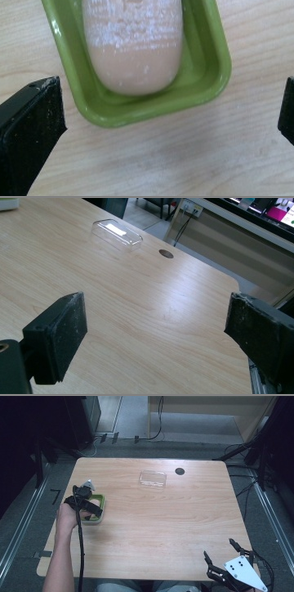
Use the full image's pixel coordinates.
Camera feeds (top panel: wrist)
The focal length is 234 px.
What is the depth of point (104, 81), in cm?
13.7
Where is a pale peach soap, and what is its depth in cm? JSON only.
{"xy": [132, 23], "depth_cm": 12.5}
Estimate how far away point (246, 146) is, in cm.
16.9
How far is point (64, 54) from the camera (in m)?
0.132
